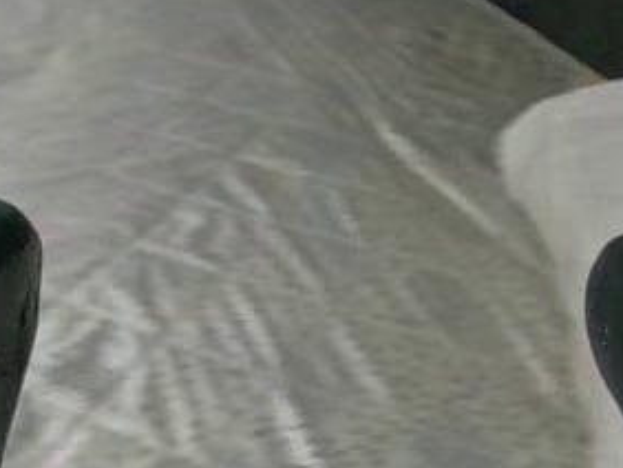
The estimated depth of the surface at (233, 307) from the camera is 70.3 cm.
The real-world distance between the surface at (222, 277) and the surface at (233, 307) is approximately 4.0 cm.
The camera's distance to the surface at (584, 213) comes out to 69.3 cm.
